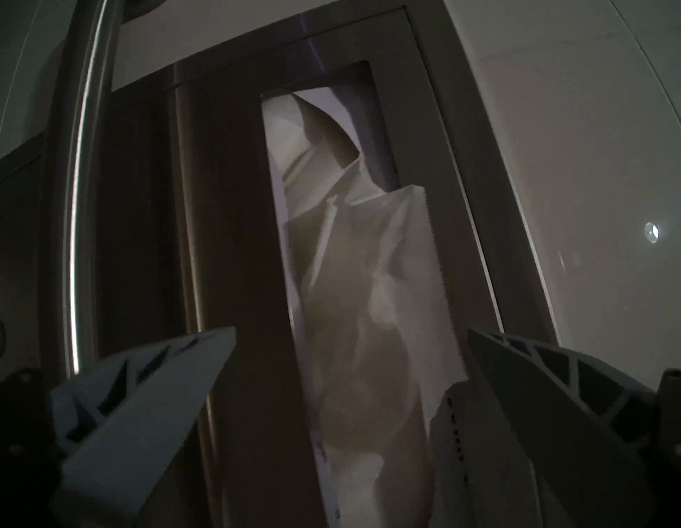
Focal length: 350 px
> Can you tell if the surface at (291,158) is closer to the camera than the surface at (442,317)?
A) Yes B) No
B) No
> Which lies at a shorter distance from the camera: the surface at (481,346) or the surface at (398,485)?
A) the surface at (481,346) B) the surface at (398,485)
A) the surface at (481,346)
> From where this photo was taken, how far away is the surface at (389,224)?
A) 0.171 meters B) 0.084 meters
A) 0.171 meters
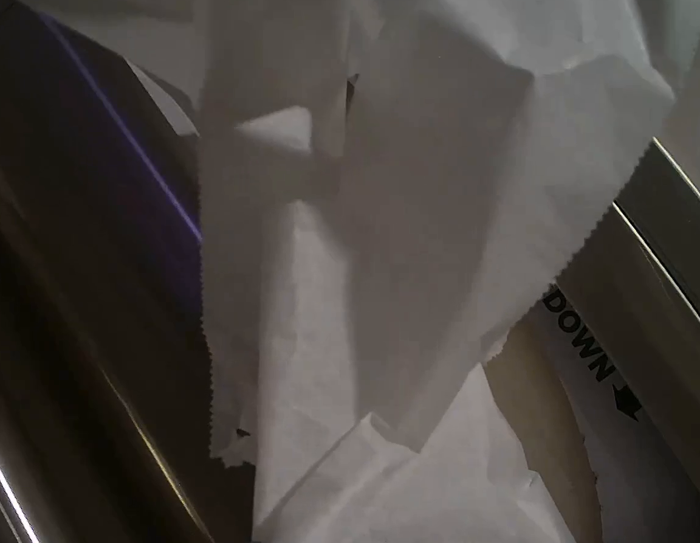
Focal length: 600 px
> Can you tell if the surface at (146,501) is closer to the camera than the surface at (588,148)?
A) Yes B) No
B) No
> Which lies at a shorter distance from the camera: the surface at (692,300) or the surface at (469,266)?
A) the surface at (692,300) B) the surface at (469,266)
B) the surface at (469,266)
> From where this photo was taken, how far away is the surface at (113,470)?
A) 0.140 meters B) 0.312 meters C) 0.209 meters
C) 0.209 meters
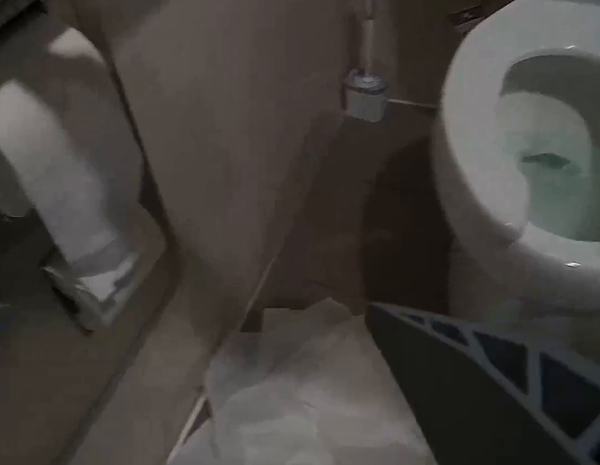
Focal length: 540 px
> Can you tell if the surface at (511,436) is closer to the camera than the surface at (300,291)?
A) Yes B) No
A) Yes
> Which lies at a shorter distance from the camera: the surface at (63,330) or the surface at (550,250)?
A) the surface at (63,330) B) the surface at (550,250)
A) the surface at (63,330)
> From where this photo was taken, how far away is the surface at (545,362)?
A) 0.037 meters B) 0.056 meters C) 0.024 meters D) 0.086 meters
D) 0.086 meters
